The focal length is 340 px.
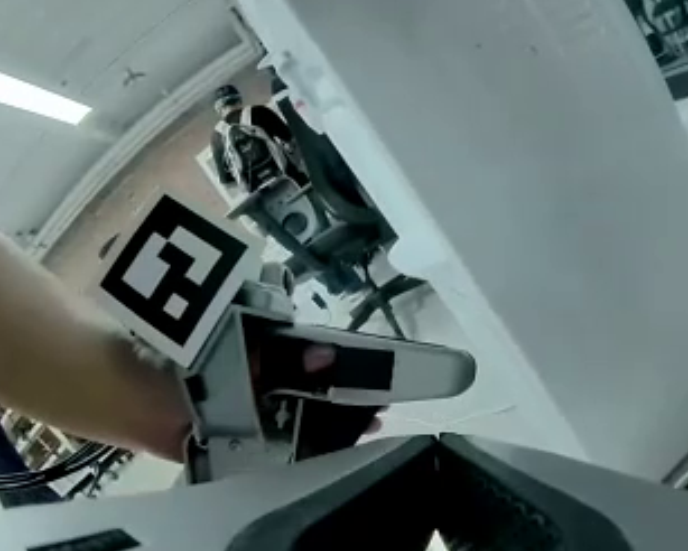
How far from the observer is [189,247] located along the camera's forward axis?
15.0cm

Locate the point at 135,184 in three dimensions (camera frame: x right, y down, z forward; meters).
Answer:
(-2.389, -0.989, 3.709)

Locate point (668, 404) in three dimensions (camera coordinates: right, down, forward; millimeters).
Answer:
(364, 158, 261)

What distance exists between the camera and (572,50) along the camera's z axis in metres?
0.200

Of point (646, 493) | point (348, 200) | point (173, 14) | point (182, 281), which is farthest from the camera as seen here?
point (173, 14)

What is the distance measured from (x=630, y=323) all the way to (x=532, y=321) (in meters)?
0.117

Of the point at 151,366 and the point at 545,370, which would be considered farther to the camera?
the point at 545,370

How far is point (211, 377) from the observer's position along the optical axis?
0.141 m

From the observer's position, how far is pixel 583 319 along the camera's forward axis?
241 millimetres

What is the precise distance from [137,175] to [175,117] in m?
0.771

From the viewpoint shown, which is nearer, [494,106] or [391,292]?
[494,106]

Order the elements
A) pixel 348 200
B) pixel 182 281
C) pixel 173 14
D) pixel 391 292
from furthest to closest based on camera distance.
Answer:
pixel 173 14 > pixel 391 292 > pixel 348 200 > pixel 182 281

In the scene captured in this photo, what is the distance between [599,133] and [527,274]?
137 mm

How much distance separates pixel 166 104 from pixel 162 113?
0.337ft

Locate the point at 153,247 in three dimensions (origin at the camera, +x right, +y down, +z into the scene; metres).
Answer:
(-0.085, -0.012, 0.150)

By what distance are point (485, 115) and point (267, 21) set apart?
0.814ft

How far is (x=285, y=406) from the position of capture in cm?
16.1

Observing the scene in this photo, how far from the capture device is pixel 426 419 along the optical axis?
82.1 centimetres

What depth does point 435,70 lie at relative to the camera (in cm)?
20.8

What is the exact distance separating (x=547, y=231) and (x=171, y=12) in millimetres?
3544

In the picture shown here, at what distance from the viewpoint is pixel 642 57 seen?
0.645 ft

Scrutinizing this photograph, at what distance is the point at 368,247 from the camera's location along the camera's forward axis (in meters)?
1.351

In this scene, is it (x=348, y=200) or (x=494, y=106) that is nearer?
(x=494, y=106)
